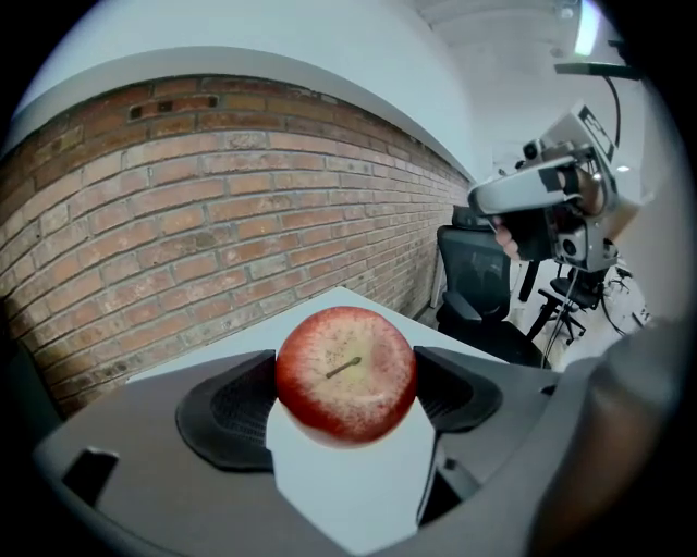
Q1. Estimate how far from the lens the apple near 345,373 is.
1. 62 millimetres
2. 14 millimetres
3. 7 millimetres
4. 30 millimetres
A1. 1. 62 millimetres

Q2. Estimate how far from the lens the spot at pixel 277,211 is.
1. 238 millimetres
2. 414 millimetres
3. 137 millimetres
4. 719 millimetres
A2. 2. 414 millimetres

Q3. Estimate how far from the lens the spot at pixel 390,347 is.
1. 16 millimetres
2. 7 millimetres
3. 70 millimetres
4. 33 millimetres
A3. 3. 70 millimetres

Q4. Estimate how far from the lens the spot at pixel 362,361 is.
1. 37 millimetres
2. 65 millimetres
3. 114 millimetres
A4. 2. 65 millimetres

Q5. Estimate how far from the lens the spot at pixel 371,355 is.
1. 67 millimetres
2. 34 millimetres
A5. 1. 67 millimetres

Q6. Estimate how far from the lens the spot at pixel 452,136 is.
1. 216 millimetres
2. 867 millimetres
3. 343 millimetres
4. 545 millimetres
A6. 2. 867 millimetres

